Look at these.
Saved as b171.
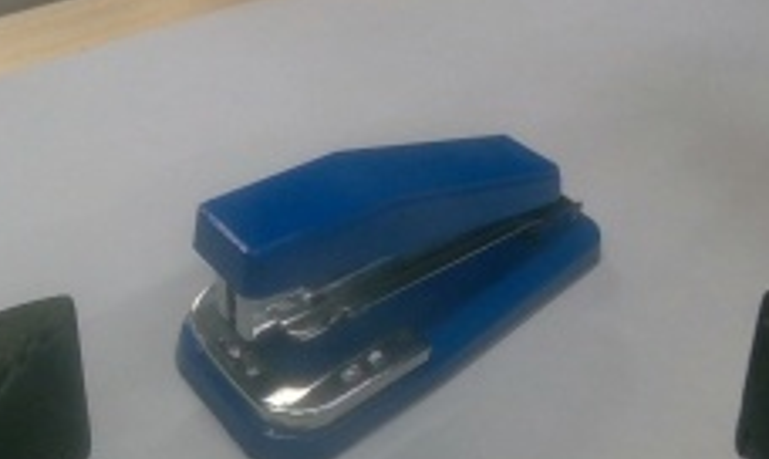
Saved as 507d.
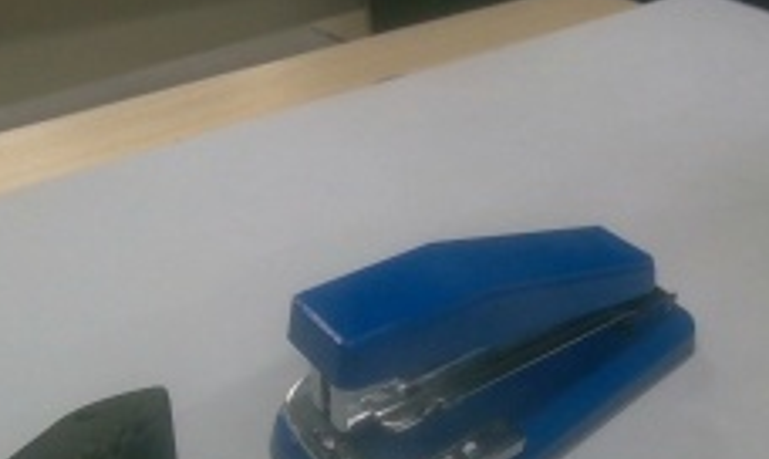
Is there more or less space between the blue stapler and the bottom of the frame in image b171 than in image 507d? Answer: More.
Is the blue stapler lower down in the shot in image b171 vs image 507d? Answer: No.
